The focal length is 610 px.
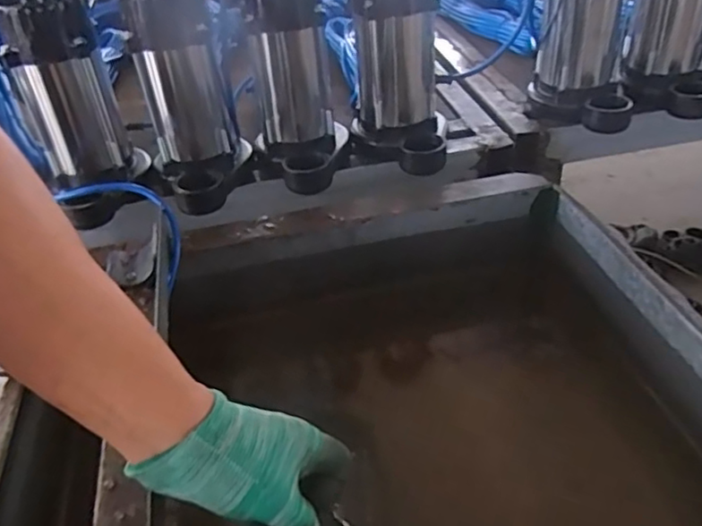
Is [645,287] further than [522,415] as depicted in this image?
No

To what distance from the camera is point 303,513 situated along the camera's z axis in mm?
372

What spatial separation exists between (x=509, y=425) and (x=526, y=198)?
0.820 ft

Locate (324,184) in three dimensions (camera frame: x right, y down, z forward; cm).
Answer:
(-3.1, -9.3, 72.3)

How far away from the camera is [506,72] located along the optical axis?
96.7 centimetres

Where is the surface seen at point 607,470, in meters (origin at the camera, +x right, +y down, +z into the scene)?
(0.240, 0.195, 0.582)

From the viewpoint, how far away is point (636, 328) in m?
0.644

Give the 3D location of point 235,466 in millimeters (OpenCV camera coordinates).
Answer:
(-66, 115, 348)

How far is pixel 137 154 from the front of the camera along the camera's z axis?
0.771 m

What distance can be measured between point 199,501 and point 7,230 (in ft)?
0.599

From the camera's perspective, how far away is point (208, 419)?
1.159ft

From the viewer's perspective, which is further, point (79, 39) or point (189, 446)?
point (79, 39)

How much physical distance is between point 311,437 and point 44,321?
0.583 feet

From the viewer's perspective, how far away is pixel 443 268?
2.413 feet

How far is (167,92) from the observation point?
2.267 feet

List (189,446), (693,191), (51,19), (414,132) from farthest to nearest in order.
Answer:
(693,191)
(414,132)
(51,19)
(189,446)

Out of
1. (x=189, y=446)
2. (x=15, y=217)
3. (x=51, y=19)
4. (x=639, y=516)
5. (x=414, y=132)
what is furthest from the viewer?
(x=414, y=132)

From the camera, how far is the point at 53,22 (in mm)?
628

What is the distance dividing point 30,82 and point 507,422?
62.3 cm

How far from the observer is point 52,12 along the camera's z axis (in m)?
0.625

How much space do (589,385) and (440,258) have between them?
0.214m

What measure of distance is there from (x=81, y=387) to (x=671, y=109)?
74.6 centimetres

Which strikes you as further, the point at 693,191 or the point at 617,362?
the point at 693,191
